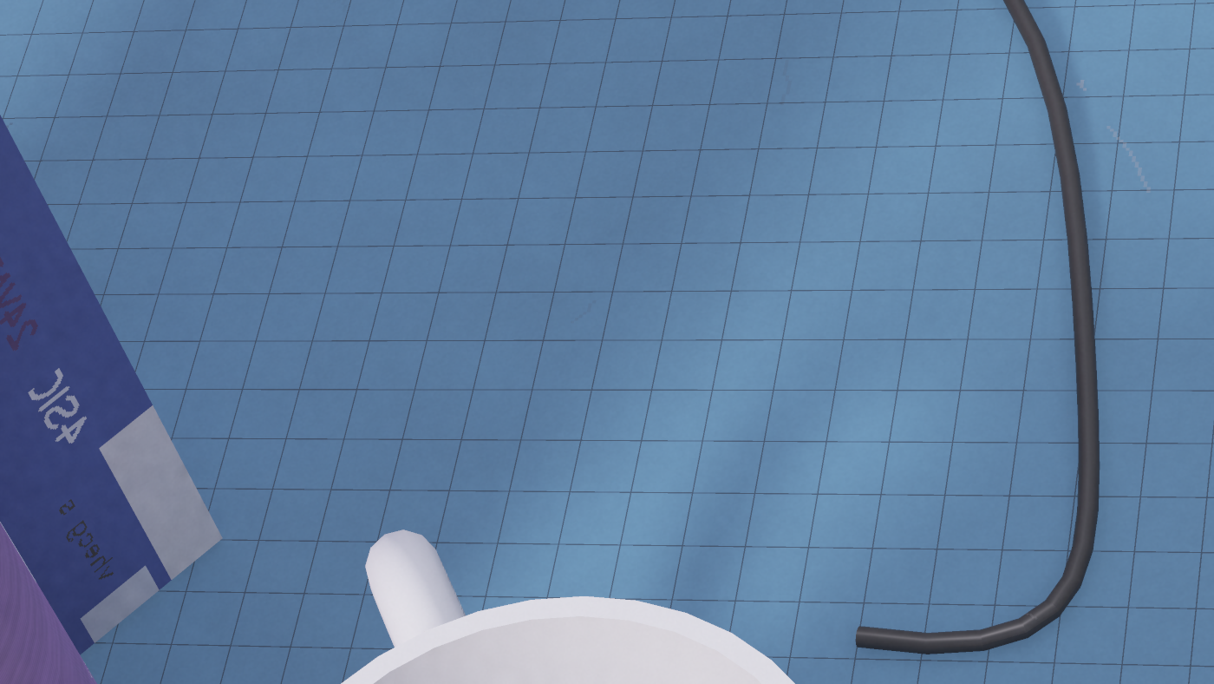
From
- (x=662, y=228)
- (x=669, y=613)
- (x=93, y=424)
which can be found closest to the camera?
(x=669, y=613)

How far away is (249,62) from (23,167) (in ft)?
0.448

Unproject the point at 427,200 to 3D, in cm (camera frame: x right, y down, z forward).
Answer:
(-2.9, -2.3, 64.4)

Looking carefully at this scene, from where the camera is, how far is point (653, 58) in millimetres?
652

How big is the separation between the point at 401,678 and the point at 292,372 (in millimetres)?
142

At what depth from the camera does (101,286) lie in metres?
0.649

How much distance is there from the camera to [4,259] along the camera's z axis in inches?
21.54

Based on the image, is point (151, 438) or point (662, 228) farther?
point (662, 228)

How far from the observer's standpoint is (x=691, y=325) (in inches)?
24.21

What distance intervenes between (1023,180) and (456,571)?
10.9 cm

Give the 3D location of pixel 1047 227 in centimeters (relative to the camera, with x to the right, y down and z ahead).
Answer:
(6.9, -1.8, 61.1)

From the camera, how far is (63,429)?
0.573 meters

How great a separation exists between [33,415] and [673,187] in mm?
120

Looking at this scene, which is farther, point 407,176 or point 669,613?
point 407,176

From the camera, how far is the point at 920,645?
0.565 meters

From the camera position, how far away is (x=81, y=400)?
57.2cm

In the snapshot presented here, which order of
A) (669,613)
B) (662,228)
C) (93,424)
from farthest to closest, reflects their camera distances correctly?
(662,228) > (93,424) > (669,613)

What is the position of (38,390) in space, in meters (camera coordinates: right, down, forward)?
(-0.082, 0.007, 0.565)

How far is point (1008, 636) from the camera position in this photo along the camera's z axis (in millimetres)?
563

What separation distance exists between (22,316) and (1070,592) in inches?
6.10

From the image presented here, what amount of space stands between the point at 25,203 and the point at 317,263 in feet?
0.337

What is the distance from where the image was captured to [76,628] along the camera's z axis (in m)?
0.598

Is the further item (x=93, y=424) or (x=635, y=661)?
(x=93, y=424)
